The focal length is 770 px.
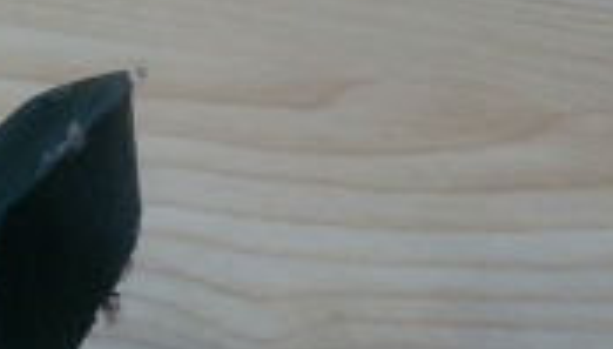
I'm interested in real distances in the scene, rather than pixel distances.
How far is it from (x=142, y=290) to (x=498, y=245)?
0.072 meters

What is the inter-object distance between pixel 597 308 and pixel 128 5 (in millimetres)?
142

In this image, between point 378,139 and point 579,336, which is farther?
point 378,139

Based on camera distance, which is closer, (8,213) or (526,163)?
(8,213)

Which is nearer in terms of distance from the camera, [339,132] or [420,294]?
[420,294]

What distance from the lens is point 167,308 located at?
15.0 cm

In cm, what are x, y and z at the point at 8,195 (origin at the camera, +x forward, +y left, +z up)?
(6.9, 2.6, -0.2)

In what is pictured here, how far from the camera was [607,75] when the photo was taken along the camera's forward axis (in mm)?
200

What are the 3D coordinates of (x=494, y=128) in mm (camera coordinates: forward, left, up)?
(185, -46, 11)

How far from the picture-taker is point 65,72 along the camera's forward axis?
7.56 inches

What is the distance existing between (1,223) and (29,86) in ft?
0.429

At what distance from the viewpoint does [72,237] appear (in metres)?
0.081

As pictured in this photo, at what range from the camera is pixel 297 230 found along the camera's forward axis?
0.162m

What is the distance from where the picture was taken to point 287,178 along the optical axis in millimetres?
172

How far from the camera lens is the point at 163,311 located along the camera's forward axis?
149 mm

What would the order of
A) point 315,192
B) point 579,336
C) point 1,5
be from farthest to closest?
point 1,5
point 315,192
point 579,336

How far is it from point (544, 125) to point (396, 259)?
5.7cm

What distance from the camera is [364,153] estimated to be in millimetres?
178

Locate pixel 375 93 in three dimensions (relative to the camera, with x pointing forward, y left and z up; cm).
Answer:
(19.1, -1.8, 2.1)

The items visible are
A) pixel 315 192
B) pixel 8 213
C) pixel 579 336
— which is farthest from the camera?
pixel 315 192

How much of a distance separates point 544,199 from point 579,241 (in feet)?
0.041

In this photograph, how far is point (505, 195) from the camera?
0.171 m

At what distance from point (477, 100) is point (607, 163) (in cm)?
3.5
